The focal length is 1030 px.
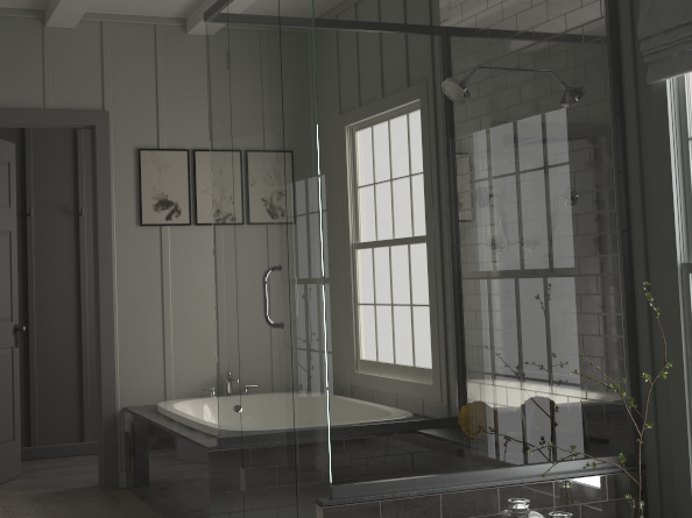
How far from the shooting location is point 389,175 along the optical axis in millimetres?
3470

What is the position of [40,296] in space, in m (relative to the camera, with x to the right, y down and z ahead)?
(-2.12, 0.26, 7.02)

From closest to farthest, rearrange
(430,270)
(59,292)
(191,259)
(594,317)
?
(430,270)
(594,317)
(191,259)
(59,292)

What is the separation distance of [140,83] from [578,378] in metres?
3.40

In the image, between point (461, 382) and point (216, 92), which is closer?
point (461, 382)

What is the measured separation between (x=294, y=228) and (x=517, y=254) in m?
0.79

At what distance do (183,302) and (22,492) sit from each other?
4.67 ft

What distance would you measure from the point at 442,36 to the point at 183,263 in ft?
9.73

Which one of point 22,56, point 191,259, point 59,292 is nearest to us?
point 22,56

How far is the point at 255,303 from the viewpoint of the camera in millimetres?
3963

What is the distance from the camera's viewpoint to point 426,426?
349 cm

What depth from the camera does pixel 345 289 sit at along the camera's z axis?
3.39 metres

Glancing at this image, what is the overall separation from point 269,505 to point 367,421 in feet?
2.32

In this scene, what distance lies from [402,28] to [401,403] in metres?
1.27

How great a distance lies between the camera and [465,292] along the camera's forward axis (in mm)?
3573

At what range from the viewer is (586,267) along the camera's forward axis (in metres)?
3.78

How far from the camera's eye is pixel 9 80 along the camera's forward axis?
5723 millimetres

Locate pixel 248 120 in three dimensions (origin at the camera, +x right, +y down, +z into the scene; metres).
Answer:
(-0.38, -0.54, 3.98)

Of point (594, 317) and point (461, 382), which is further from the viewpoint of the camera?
point (594, 317)

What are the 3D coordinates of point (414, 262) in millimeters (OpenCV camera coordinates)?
(227, 11, 3495)

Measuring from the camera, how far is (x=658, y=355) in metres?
3.72

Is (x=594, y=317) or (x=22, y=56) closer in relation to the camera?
(x=594, y=317)

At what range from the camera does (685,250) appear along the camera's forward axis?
3.61 meters
